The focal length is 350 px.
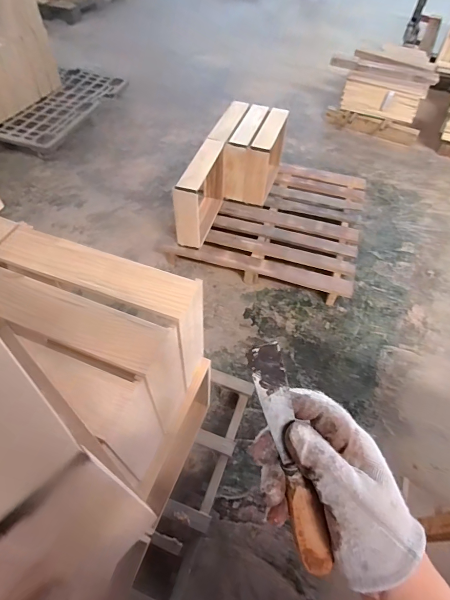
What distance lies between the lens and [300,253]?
5.920 feet

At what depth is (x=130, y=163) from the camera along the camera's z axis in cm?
216.6

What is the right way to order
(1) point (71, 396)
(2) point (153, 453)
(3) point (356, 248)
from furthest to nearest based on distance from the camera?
(3) point (356, 248), (2) point (153, 453), (1) point (71, 396)

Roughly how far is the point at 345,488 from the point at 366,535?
0.091 feet

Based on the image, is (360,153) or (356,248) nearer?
(356,248)

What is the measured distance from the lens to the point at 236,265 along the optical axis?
175.2 centimetres

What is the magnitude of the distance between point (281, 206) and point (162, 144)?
936 millimetres

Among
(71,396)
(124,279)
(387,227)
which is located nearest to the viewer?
(71,396)

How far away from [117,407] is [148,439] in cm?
25.1

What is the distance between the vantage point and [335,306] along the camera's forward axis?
170.9 cm

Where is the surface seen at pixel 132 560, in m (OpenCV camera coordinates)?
(-0.264, 0.743, 1.004)

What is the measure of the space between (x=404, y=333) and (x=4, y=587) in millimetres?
1727

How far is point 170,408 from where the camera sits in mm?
875

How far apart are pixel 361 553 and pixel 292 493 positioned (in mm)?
54

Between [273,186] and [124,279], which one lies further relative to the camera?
[273,186]

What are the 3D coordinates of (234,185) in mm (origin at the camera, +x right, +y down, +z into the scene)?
(50, -602, 1860)

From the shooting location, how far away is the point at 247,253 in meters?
1.788

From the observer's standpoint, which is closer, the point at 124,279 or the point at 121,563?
the point at 124,279

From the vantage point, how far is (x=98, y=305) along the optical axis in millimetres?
666

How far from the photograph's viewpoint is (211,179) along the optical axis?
1854mm

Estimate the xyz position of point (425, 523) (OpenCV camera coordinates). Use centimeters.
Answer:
(50.5, 56.3, 88.7)

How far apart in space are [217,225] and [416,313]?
107.3cm

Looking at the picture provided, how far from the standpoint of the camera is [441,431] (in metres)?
1.316
